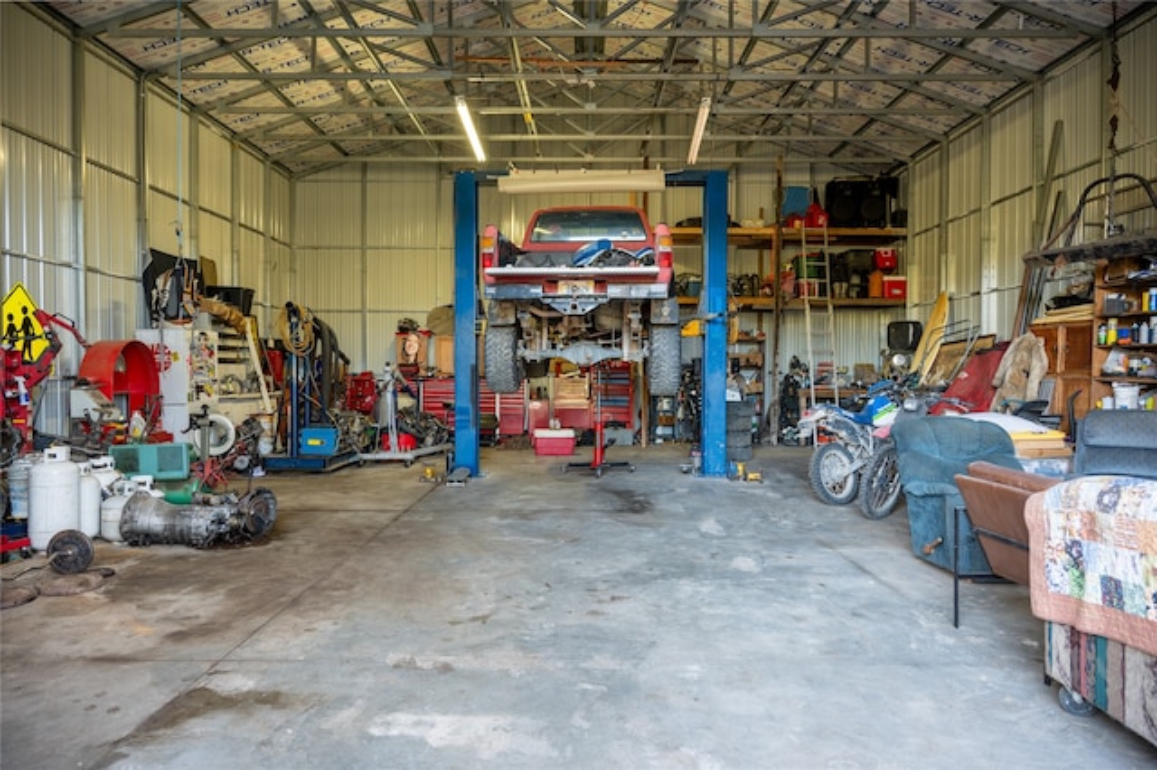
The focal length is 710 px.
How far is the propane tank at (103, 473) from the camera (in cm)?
567.6
